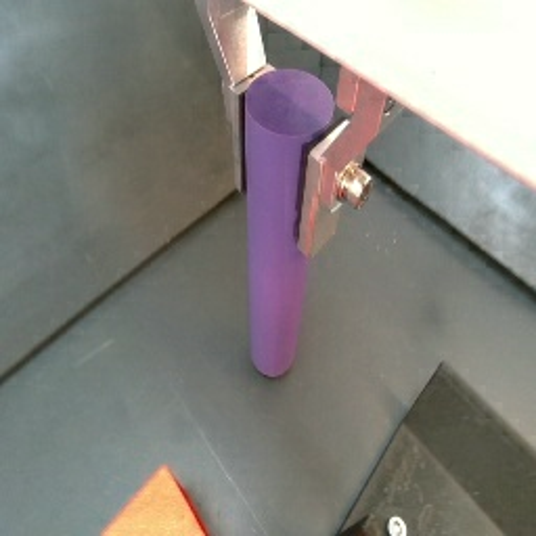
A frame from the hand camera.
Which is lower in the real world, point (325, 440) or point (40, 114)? point (325, 440)
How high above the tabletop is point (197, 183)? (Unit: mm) 24 mm
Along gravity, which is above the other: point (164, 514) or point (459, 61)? point (459, 61)
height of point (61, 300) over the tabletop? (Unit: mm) 18 mm
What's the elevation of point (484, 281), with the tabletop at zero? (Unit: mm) 0 mm
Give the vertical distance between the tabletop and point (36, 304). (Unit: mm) 23 mm
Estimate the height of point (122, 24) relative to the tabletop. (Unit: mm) 106 mm
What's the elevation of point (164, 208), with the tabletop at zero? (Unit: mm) 24 mm
